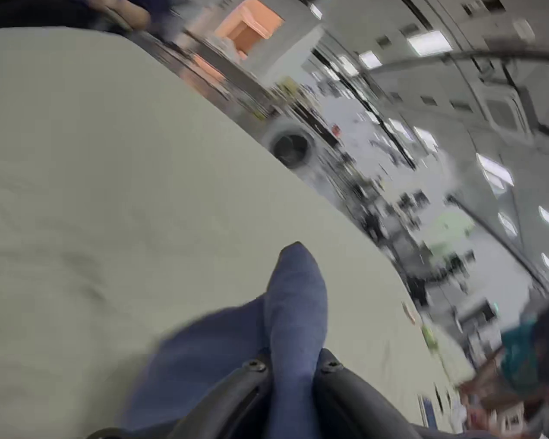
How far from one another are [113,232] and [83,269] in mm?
67

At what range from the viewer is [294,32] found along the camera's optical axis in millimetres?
5391

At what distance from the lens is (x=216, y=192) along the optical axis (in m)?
0.486

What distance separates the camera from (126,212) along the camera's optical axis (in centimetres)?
28.6

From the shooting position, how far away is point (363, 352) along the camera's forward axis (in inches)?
17.57

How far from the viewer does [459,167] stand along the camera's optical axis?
6.159 metres

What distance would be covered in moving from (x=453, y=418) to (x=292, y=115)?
7.297ft

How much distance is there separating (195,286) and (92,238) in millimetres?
139

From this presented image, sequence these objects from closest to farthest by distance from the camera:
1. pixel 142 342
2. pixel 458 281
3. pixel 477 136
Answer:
pixel 142 342 → pixel 458 281 → pixel 477 136

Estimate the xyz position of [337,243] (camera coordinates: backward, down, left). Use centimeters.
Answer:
(-83.9, 8.5, -22.2)

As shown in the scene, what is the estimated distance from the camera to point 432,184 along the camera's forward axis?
6.558 metres

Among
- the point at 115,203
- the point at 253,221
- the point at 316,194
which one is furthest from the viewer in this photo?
the point at 316,194

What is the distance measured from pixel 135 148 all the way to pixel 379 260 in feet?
3.874

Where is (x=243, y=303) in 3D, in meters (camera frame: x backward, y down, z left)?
(-0.328, 0.117, 0.045)

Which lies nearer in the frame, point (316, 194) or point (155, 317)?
point (155, 317)

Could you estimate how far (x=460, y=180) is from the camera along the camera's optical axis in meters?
6.360

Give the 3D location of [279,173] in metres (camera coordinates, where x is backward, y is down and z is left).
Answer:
(-0.933, -0.177, -0.019)

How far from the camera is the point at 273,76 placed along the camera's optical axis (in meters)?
6.565

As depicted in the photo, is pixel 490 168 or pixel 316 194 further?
pixel 490 168

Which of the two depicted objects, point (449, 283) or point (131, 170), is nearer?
point (131, 170)

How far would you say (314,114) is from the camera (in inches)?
79.39

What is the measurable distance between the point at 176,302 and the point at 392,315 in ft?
2.514

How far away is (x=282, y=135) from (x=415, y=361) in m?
1.968
